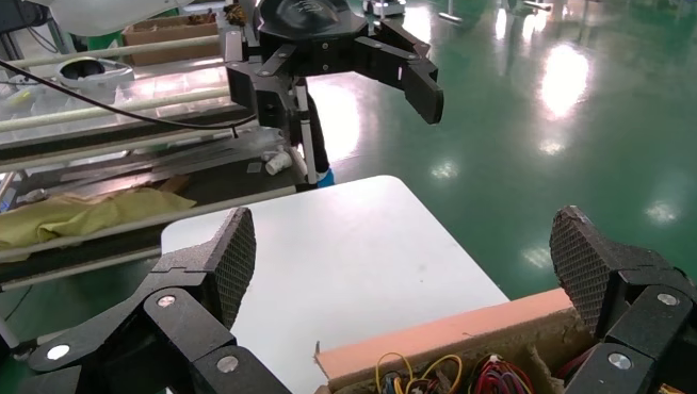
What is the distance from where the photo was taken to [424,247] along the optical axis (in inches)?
34.31

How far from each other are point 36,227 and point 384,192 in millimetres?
1116

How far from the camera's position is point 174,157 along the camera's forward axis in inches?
80.10

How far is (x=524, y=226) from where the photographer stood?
7.104 feet

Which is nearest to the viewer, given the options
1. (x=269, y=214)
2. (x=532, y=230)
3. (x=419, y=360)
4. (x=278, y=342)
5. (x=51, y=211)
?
(x=419, y=360)

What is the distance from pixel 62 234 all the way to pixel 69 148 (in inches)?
11.13

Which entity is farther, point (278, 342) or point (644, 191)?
point (644, 191)

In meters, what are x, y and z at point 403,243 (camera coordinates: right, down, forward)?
(0.105, 0.088, 0.883)

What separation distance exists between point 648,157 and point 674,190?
1.094ft

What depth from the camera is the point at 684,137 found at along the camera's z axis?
2738 mm

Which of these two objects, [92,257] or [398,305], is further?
[92,257]

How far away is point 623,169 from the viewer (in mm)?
2491

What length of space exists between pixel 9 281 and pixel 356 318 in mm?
1273

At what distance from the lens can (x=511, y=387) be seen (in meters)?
0.38

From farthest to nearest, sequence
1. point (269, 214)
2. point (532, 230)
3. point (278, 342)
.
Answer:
point (532, 230) → point (269, 214) → point (278, 342)

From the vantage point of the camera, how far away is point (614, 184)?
7.823 feet

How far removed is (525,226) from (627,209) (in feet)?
1.76

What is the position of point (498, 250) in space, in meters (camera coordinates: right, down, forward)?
(0.668, 0.240, 2.040)

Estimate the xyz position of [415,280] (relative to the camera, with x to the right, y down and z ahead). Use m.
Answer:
(0.116, 0.145, 0.803)

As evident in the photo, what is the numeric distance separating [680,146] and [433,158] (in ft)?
4.88

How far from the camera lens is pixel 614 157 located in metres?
2.61

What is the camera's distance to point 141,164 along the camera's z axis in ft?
6.57

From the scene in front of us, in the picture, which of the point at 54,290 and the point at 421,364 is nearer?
the point at 421,364
